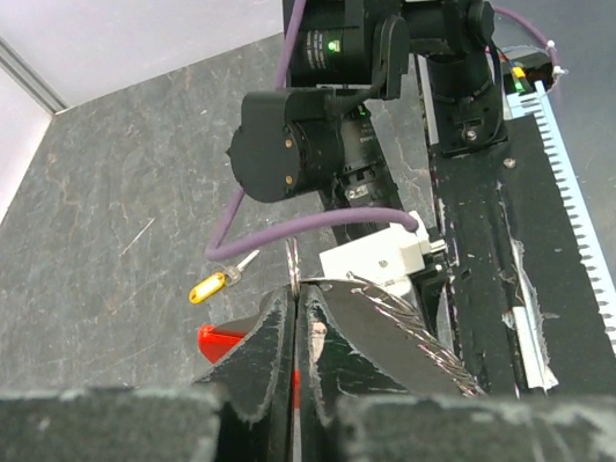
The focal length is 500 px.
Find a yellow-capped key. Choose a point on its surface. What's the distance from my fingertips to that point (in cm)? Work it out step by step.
Where the fingertips would meet: pixel (296, 296), depth ≈ 14.9 cm
Yellow-capped key: pixel (214, 283), depth ≈ 56.6 cm
Ahead = object depth - fingertip depth = 56.6 - 14.9 = 41.7 cm
Right of the fingertips ≈ -9.8 cm
Down from the fingertips ≈ 3.8 cm
Straight-line distance = √(ahead² + right² + down²) = √(41.7² + (-9.8)² + 3.8²) = 43.0 cm
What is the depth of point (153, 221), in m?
0.677
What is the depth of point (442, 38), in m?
0.480
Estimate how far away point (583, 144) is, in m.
0.486
